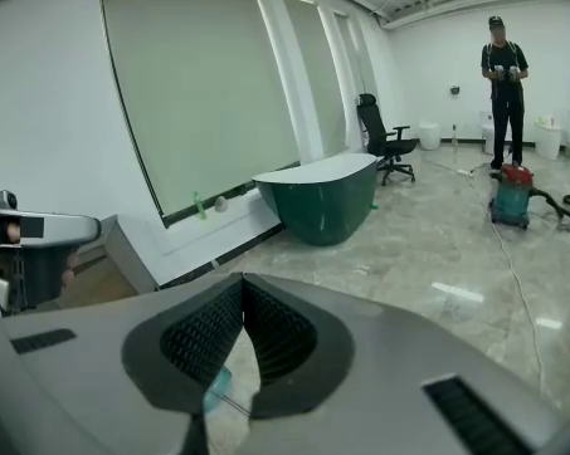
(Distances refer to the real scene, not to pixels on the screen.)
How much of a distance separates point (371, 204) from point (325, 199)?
90.0 centimetres

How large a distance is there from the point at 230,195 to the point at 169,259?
2.710 ft

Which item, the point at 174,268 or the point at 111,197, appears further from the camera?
the point at 174,268

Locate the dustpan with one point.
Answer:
[214,385]

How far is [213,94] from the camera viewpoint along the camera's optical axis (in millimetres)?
1304

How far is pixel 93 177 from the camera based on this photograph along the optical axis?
0.832 meters

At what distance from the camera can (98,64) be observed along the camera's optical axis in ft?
1.898

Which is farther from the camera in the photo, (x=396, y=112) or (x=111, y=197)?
(x=396, y=112)

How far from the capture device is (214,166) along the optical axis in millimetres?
1527

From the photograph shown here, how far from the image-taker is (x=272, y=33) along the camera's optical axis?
1.403 meters

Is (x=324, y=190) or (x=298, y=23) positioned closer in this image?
(x=324, y=190)

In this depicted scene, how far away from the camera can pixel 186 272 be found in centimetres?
148.4

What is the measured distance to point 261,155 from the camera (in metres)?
1.800

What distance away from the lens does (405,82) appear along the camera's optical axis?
123.17 inches

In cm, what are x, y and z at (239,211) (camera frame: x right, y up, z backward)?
(-39.3, 13.2, -163.7)

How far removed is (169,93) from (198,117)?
1.029 feet

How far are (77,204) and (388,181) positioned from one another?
10.845 ft

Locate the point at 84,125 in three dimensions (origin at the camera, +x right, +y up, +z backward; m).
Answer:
(-1.258, 0.607, -0.681)
